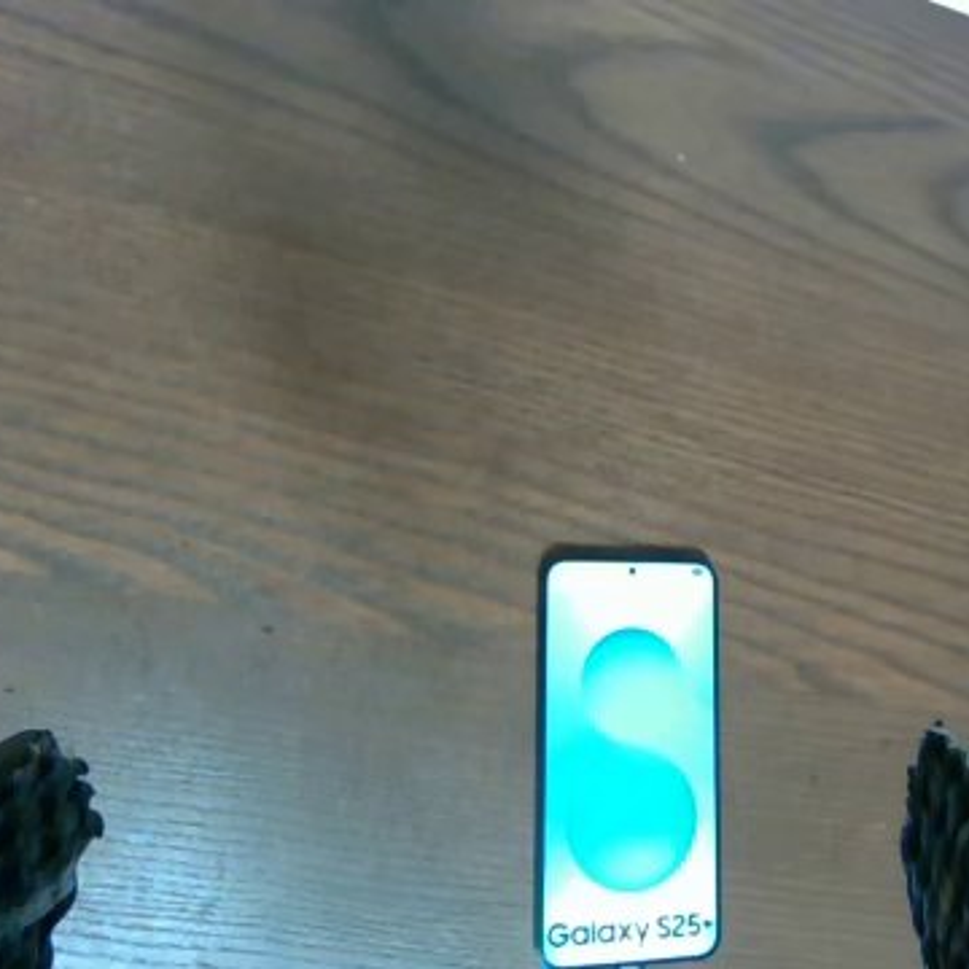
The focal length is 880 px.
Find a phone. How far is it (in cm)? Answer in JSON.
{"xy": [625, 781], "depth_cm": 34.5}
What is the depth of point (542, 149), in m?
0.38
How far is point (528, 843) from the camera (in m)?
0.34
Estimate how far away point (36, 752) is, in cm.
9.1
